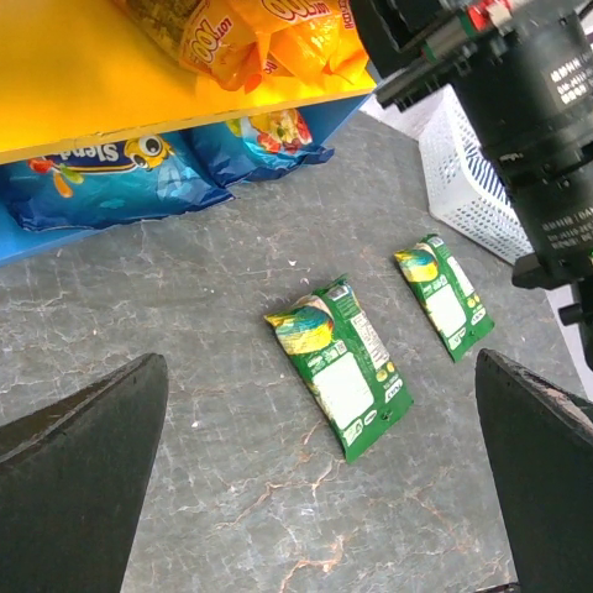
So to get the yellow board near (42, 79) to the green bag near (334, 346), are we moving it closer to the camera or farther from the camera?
farther
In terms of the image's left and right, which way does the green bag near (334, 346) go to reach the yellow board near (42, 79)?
left
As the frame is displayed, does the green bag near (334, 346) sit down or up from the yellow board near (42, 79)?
down
